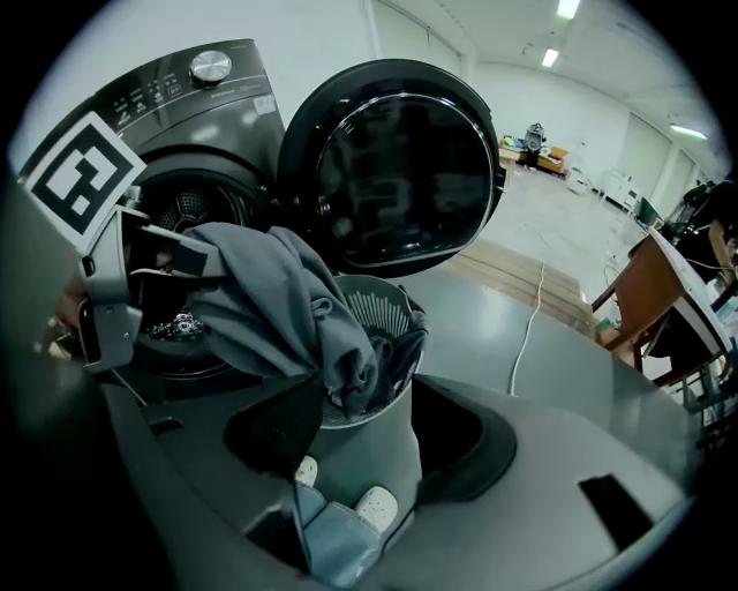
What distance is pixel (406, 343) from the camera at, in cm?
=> 33.9 centimetres.
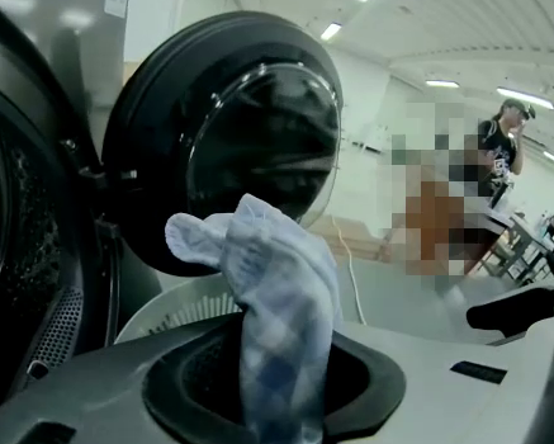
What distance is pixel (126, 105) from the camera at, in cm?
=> 12.8 centimetres.
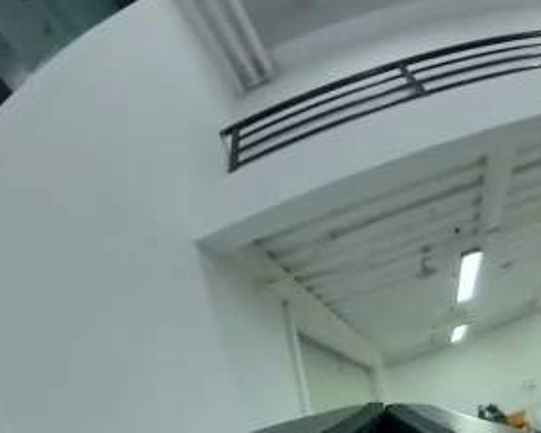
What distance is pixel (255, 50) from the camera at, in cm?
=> 330.5 centimetres.
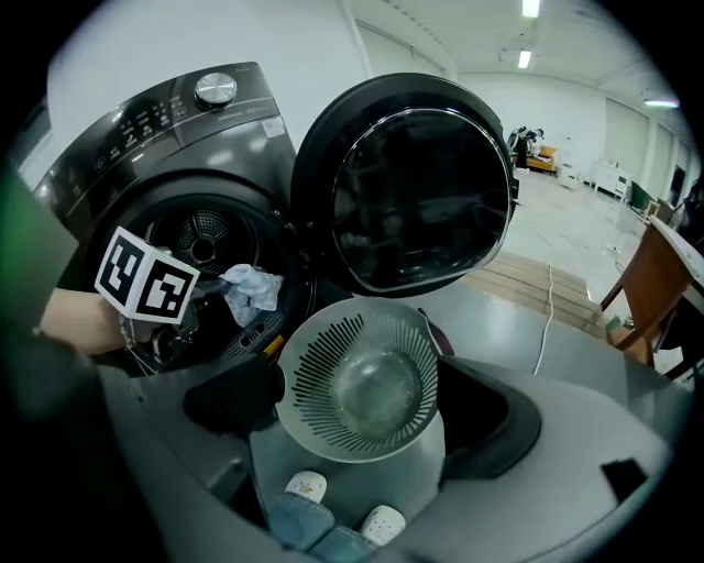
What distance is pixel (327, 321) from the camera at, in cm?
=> 43.0 centimetres.
